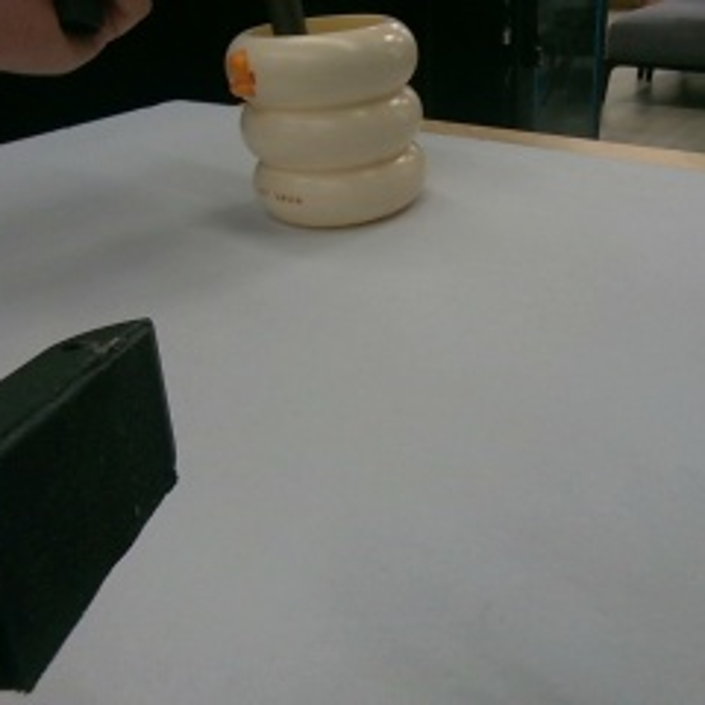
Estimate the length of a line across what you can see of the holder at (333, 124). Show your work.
Physical size ≈ 9.8 cm
Opposite edges: (240, 129), (422, 113)
Apparent size = √((422 − 240)² + (129 − 113)²) = 183 px
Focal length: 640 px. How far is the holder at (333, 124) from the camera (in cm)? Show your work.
Depth = focal length × physical size / apparent size = 640 × 9.8 / 183 = 34.3 cm
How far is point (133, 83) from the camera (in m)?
0.881
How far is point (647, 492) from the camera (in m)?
0.184
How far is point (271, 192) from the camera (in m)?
0.357
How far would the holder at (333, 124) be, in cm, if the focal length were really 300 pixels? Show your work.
Depth = focal length × physical size / apparent size = 300 × 9.8 / 183 = 16.1 cm
